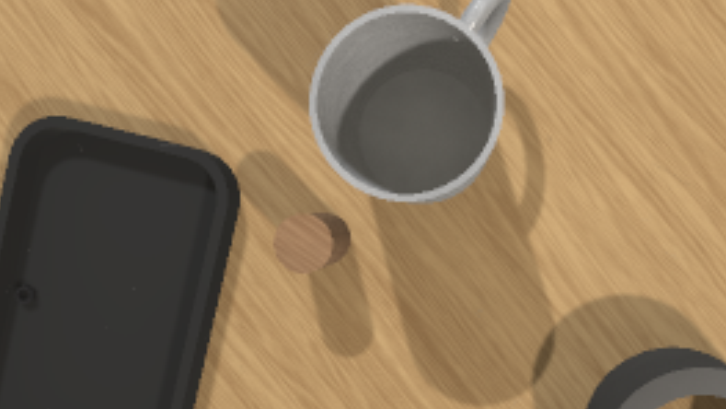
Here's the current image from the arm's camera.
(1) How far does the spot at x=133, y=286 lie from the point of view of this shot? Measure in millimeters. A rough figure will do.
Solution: Looks like 403 mm.
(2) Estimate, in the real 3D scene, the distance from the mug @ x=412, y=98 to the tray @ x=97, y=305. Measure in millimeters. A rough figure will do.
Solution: 223 mm or so.
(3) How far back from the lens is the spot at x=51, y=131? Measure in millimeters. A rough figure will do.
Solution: 400 mm, roughly.
